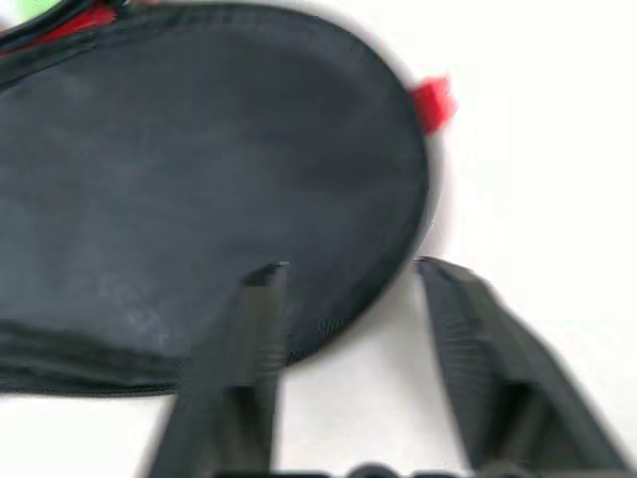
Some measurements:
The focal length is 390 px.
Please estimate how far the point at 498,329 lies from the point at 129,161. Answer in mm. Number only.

150

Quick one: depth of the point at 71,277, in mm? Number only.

143

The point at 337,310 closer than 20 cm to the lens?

Yes

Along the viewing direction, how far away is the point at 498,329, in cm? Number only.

7.1

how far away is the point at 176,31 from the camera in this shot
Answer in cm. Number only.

18.2

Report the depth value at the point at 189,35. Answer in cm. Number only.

18.2

